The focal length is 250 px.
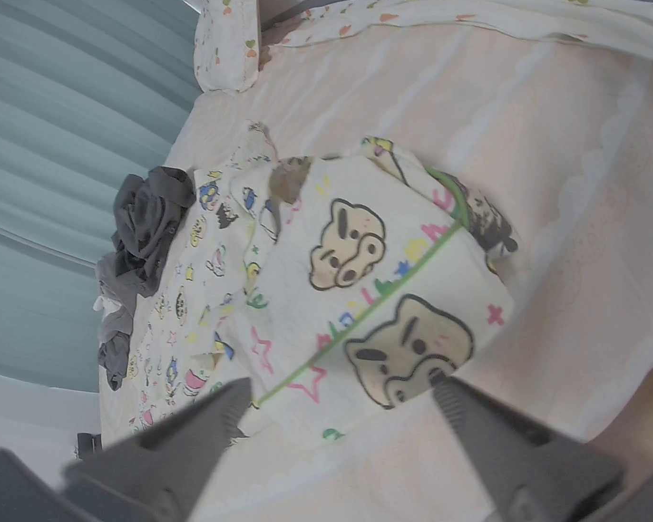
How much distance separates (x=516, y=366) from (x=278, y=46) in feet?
2.21

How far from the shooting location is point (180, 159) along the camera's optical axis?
0.68 metres

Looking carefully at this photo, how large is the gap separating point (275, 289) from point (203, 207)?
0.25 metres

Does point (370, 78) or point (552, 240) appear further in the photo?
point (370, 78)

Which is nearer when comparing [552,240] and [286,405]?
[552,240]

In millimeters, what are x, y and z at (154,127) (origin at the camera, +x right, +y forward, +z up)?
(-992, 1129, 753)

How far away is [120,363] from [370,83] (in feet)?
2.58

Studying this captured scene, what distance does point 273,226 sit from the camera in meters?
0.18

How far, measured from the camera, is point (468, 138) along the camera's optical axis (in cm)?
13.0

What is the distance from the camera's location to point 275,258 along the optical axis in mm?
151

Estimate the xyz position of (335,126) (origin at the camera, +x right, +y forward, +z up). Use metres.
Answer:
(0.008, 0.226, 0.134)

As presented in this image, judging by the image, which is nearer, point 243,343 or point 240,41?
point 243,343

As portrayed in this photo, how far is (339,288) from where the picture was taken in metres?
0.12

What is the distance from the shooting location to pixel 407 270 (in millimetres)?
95

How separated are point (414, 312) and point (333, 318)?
0.04 meters

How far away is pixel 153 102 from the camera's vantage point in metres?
1.05

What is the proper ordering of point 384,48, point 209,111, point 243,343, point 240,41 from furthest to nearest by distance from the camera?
1. point 209,111
2. point 240,41
3. point 384,48
4. point 243,343

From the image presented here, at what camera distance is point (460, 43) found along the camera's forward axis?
0.15m

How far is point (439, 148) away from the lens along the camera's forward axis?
145mm

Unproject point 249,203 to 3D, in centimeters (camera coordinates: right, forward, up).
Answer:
(-6.2, 19.3, 4.7)

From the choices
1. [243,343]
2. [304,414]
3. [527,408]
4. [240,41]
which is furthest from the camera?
[240,41]

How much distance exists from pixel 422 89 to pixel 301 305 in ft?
0.62

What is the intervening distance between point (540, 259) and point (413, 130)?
0.13 m
